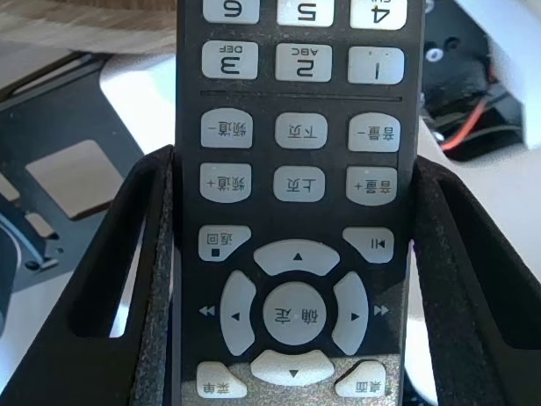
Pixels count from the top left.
Question: whether the surface at (18, 177) is farther from the viewer than the surface at (212, 240)
Return JSON.
Answer: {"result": true}

Question: Any idea how far the surface at (212, 240) is from the surface at (18, 177), in metres? Return JSON.
Answer: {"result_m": 0.326}

Question: Distance from the surface at (283, 362) to the surface at (222, 297), in metres? Return JSON.
Answer: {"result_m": 0.017}

Question: Measure how far the surface at (395, 205) and the surface at (442, 206) are from each other. (in metres) Return JSON.
Answer: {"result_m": 0.013}

Question: At what distance from the camera does the surface at (283, 362) appear, in metres? Return JSON.
Answer: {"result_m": 0.112}

